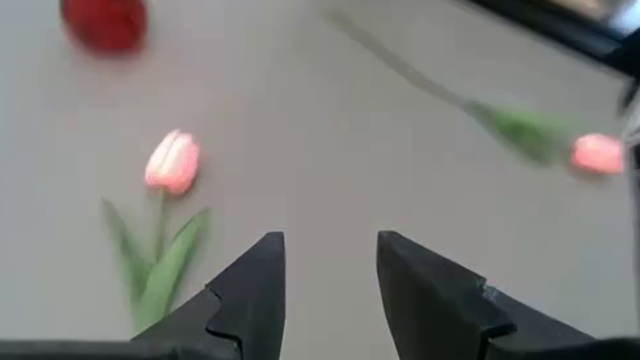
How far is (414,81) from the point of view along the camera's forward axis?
435 mm

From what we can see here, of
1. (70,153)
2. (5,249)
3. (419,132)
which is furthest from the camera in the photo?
(419,132)

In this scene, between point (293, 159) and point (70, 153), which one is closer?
point (70, 153)

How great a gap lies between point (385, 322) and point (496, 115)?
0.820 ft

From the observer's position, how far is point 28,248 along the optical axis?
0.263 meters

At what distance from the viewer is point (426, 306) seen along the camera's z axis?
0.078 meters

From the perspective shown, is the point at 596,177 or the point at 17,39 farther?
the point at 596,177

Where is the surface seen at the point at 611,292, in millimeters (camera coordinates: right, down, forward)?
(256, 99, 388)

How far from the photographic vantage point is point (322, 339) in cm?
29.6

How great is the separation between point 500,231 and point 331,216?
0.156 meters

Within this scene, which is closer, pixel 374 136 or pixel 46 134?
pixel 46 134

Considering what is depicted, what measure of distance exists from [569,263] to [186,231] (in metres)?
0.332

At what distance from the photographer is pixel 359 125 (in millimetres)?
391

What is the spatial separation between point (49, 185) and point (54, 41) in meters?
0.135

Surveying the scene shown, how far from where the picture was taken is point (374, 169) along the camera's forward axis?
1.229ft

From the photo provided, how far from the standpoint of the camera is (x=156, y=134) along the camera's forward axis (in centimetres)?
32.8

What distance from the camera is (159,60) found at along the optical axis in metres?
0.359

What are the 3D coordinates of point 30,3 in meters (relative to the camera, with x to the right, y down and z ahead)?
(-0.250, -0.153, 0.347)

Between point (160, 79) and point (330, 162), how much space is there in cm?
16.1

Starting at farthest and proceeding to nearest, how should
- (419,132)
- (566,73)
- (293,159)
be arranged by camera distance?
1. (566,73)
2. (419,132)
3. (293,159)

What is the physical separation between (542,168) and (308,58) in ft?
0.836

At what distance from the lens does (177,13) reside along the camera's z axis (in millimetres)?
388

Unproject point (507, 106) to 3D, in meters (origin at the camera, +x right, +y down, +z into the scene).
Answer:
(0.194, -0.076, 0.456)
